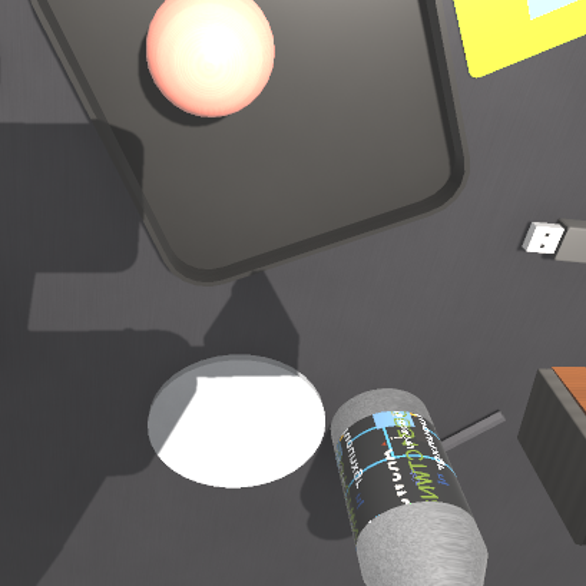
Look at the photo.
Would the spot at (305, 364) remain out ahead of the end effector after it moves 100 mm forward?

yes

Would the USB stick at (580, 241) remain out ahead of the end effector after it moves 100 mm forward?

yes

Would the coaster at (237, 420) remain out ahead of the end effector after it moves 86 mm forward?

yes

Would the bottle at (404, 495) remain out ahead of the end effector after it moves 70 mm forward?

yes

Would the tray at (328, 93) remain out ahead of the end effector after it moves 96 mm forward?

yes

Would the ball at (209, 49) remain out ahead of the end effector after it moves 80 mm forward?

yes

